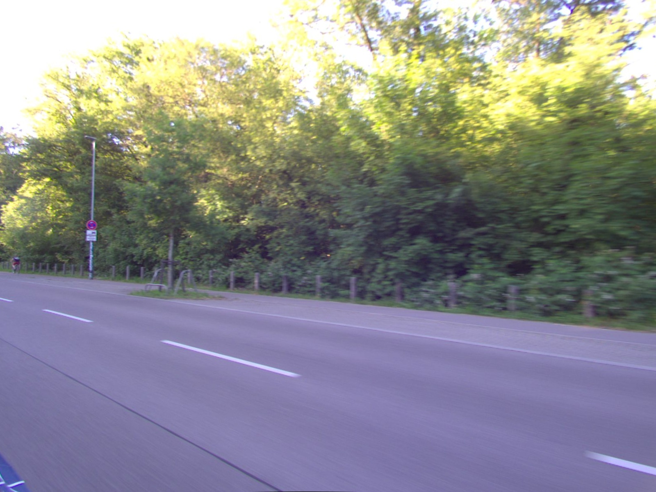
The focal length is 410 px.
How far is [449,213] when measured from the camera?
12.0 meters

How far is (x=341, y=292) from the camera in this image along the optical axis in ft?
44.3

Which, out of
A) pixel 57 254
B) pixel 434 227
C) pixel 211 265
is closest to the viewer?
pixel 434 227

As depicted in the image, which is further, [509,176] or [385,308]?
[509,176]

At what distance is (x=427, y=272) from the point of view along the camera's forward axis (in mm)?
12573

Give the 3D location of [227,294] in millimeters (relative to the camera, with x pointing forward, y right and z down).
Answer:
(15858, -3943, 1860)

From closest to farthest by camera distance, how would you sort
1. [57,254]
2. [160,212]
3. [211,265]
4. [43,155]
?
[160,212], [211,265], [43,155], [57,254]

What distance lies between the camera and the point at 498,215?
40.5 feet

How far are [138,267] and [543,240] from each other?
71.4 ft

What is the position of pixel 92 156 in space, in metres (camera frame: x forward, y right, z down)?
(27.78, -16.46, -6.05)

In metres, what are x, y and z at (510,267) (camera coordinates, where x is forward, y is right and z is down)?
(12.06, 5.23, 0.59)

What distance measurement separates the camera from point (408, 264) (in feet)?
41.7

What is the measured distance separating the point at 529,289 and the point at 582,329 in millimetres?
2077

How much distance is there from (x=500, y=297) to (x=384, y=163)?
5911 millimetres

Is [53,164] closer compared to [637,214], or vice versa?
[637,214]

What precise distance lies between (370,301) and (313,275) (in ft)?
9.26

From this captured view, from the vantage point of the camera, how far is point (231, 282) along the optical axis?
1738 centimetres

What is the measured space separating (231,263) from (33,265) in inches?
1016

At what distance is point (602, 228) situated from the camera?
32.2 feet

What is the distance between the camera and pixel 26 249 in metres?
35.0

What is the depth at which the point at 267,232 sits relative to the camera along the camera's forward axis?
20.9 m

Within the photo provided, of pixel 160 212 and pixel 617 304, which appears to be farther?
pixel 160 212

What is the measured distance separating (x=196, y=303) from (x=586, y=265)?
34.9 feet
